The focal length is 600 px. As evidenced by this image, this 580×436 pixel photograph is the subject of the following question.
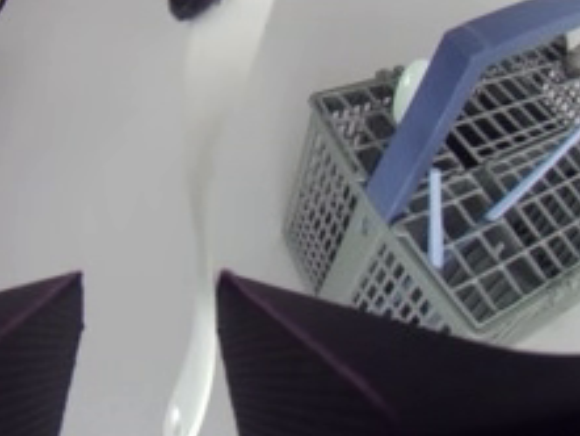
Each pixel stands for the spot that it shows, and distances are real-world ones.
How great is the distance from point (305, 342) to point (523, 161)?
0.267 metres

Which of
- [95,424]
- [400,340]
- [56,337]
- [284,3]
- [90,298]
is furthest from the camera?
[284,3]

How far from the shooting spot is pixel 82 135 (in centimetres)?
41.7

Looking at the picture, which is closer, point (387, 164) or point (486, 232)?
point (387, 164)

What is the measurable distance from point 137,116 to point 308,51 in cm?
17.4

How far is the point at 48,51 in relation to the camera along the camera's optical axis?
0.467 meters

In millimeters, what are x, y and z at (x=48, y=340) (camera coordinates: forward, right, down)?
(83, -35, 19)

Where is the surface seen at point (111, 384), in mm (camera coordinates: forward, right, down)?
(313, -95, 95)

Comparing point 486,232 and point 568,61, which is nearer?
point 486,232

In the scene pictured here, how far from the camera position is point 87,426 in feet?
0.968

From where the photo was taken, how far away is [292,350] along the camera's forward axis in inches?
2.78

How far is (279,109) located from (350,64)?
0.096 metres

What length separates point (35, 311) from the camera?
0.076 m

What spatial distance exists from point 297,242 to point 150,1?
30.8cm

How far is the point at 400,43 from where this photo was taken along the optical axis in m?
0.554

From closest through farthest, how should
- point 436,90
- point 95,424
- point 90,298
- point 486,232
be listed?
point 436,90, point 486,232, point 95,424, point 90,298

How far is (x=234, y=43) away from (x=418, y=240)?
19.5cm

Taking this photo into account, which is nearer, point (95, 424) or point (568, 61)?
point (95, 424)

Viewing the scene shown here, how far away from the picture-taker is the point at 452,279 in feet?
0.890

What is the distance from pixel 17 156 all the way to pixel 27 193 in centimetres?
3.7

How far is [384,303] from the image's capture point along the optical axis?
284mm

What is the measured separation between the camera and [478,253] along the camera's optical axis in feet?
0.868

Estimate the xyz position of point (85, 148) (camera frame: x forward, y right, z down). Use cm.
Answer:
(40.9, -14.7, -4.9)
